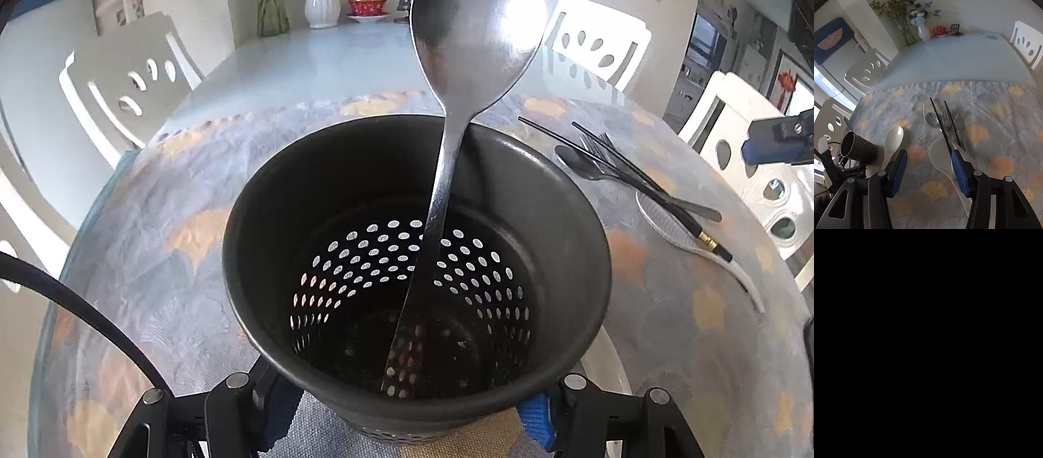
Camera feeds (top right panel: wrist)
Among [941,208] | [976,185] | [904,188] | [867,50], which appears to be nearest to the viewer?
[976,185]

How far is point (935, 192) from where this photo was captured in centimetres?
17.4

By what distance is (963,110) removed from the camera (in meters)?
0.26

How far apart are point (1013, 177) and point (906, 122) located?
0.29 meters

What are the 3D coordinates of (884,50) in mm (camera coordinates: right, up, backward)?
(-367, 558, -757)

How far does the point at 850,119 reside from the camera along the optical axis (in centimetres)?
43.6

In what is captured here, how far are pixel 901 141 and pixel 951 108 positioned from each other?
0.15 m

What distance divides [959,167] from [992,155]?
0.452ft

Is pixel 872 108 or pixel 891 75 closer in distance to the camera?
pixel 872 108

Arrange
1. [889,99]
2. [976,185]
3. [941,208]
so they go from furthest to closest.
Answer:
[889,99]
[941,208]
[976,185]

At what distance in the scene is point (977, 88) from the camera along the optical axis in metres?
0.28

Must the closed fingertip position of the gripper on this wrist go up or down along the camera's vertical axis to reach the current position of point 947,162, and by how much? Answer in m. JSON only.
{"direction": "down", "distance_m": 0.042}

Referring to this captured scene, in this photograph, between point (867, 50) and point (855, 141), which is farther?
point (867, 50)

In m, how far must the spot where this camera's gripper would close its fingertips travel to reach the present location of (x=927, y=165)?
0.10

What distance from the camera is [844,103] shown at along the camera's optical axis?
3.270 ft

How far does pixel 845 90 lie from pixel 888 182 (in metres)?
1.16

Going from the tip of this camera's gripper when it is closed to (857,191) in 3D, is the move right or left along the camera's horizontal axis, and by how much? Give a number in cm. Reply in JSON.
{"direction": "left", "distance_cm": 5.3}

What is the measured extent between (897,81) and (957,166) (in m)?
0.44

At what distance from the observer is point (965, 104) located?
0.26m

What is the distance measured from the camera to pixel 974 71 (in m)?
0.33

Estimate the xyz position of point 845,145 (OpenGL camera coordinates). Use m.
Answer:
(-0.234, -0.079, -0.230)

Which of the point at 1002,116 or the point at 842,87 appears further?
the point at 842,87

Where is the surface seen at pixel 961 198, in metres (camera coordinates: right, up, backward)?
(0.061, -0.148, -0.144)

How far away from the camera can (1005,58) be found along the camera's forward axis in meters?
0.33

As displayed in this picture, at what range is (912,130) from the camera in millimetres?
274

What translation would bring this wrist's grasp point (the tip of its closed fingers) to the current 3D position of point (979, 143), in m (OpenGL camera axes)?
(0.104, -0.009, -0.075)

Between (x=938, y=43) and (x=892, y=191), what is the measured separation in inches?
29.01
